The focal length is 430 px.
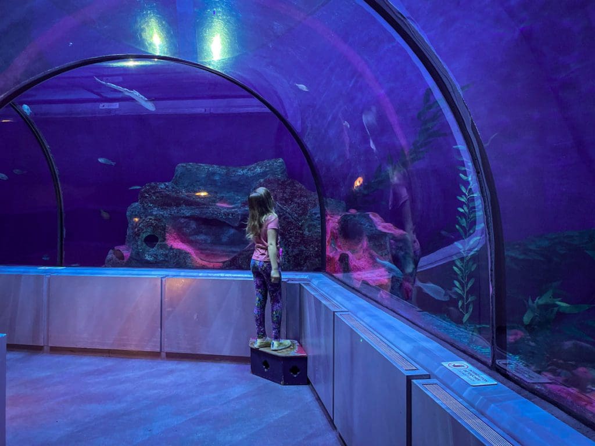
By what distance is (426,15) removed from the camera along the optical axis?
2.49 metres

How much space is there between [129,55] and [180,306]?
338cm

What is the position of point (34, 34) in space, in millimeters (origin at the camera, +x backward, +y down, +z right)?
(-4625, -2033, -2836)

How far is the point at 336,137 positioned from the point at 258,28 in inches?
56.9

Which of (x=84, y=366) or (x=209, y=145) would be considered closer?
(x=84, y=366)

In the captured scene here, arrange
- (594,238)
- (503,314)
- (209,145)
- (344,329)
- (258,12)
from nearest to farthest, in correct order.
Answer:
1. (594,238)
2. (503,314)
3. (344,329)
4. (258,12)
5. (209,145)

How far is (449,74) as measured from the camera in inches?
92.6

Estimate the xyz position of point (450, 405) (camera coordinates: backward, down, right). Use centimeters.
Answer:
(-170, 72, 61)

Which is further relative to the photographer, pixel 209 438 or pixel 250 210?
pixel 250 210

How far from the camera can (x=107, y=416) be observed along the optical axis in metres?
3.76

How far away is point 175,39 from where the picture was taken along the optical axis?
514cm

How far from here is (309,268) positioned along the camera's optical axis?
645 centimetres

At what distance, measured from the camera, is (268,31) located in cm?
450

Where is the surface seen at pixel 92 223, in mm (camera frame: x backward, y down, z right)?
(-7262, 5, -3478)

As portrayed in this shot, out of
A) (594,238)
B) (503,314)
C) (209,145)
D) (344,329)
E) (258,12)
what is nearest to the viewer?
(594,238)

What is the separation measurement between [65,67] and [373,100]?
4354 mm

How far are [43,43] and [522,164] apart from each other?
5.23 meters

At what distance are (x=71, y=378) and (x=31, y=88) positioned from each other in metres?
4.33

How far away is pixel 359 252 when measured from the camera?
4.68m

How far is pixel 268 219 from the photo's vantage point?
4.62 meters

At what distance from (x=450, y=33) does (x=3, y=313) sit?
21.2 feet

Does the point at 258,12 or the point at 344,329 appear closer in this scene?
the point at 344,329

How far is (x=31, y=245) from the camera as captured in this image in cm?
781
